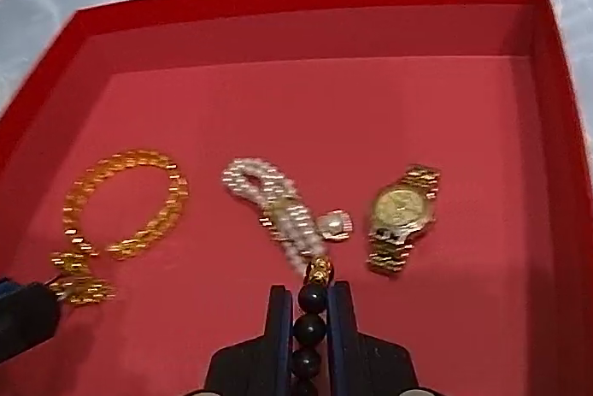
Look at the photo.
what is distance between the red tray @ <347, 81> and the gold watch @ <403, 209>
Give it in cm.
around 9 centimetres
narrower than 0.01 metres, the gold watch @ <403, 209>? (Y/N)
N
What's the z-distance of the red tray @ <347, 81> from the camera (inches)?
around 10 inches
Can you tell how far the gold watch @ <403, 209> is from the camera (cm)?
around 18 centimetres
